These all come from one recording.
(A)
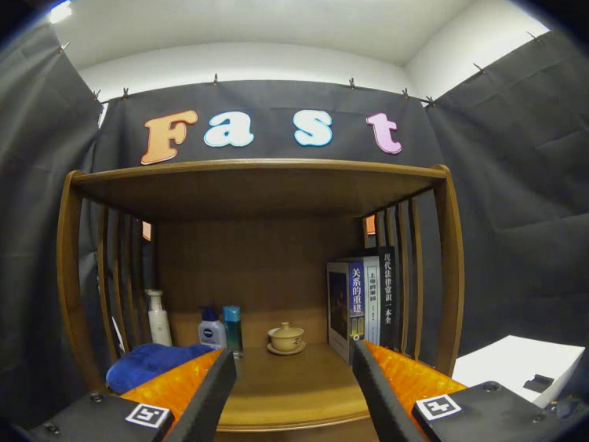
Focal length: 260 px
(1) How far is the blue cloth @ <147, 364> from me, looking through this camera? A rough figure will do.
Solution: 31 centimetres
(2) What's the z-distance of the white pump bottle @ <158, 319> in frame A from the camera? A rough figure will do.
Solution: 47 centimetres
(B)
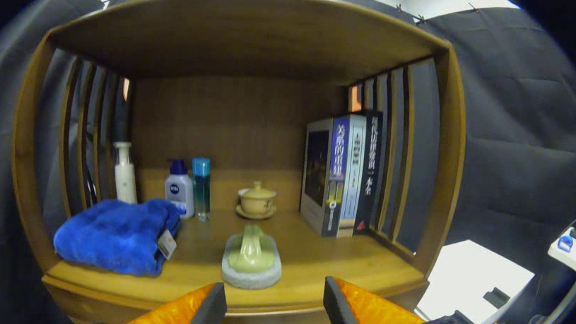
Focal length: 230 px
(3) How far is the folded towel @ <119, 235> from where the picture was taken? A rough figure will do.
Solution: 23 centimetres
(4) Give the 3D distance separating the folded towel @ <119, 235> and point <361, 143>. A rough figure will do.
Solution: 42 centimetres
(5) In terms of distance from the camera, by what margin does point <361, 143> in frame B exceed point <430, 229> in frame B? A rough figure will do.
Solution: 13 centimetres
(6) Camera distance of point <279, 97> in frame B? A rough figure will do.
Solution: 55 centimetres
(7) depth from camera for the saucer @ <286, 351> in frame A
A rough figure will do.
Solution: 51 centimetres
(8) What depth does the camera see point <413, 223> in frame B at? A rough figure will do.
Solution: 101 centimetres
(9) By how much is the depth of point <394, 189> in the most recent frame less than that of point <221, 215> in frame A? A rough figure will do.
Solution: 18 centimetres
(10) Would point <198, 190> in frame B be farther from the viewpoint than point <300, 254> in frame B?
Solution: Yes
